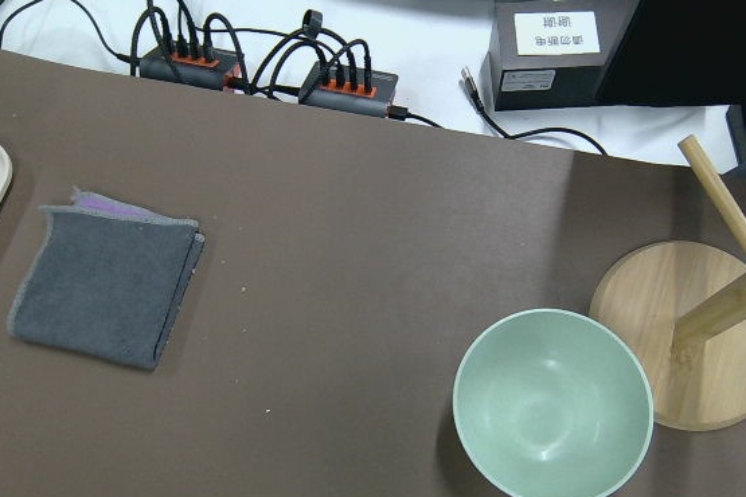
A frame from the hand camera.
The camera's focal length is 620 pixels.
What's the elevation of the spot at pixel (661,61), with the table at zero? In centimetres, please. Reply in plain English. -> Its height is 7 centimeters.
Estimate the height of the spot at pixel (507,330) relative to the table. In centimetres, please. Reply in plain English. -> Its height is 5 centimeters.
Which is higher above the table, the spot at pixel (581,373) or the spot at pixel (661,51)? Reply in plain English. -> The spot at pixel (661,51) is higher.
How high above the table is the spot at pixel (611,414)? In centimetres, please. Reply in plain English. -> Its height is 3 centimeters.
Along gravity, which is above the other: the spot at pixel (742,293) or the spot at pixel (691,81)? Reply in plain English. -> The spot at pixel (742,293) is higher.
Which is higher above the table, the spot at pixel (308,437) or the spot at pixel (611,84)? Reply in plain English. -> The spot at pixel (611,84) is higher.
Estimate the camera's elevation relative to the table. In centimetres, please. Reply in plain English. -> It's 48 centimeters up.
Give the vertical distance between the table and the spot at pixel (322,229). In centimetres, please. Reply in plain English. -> Its height is 0 centimeters.
